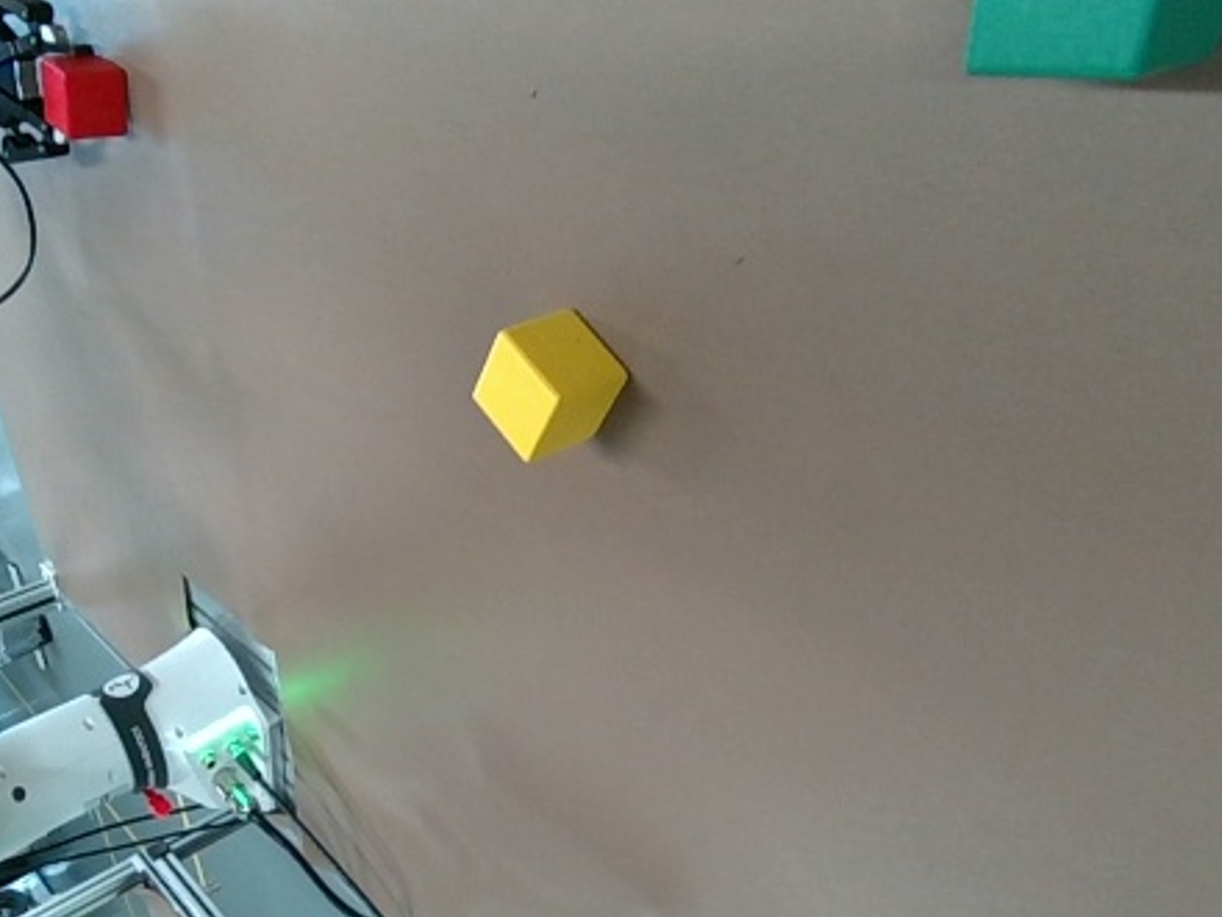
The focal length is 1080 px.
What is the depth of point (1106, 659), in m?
0.40
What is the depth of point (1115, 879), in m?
0.43
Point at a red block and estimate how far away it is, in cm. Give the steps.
Location: (79, 84)
Edges: (43, 95), (126, 95)
Size in pixels = 126 - 43 = 83 px
Actual size: about 6.3 cm
Depth = focal length * actual size / size in pixels = 1080 * 6.3 / 83 = 82.0 cm
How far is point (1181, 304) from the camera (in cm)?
33.4
